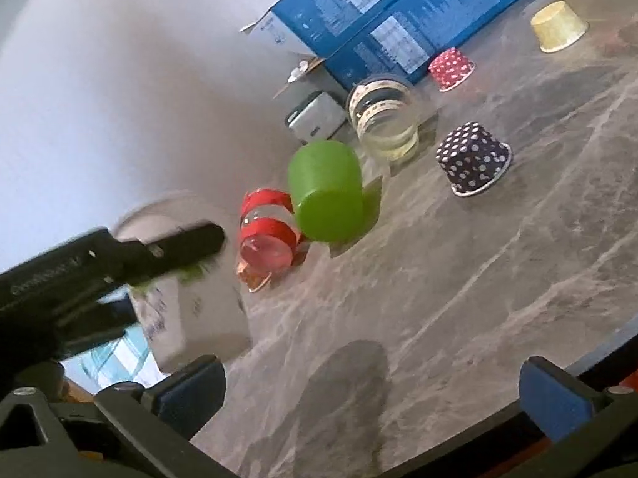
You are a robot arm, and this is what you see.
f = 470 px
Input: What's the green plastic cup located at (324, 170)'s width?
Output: 2.4 inches
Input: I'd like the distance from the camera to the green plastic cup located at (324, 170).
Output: 15.0 inches
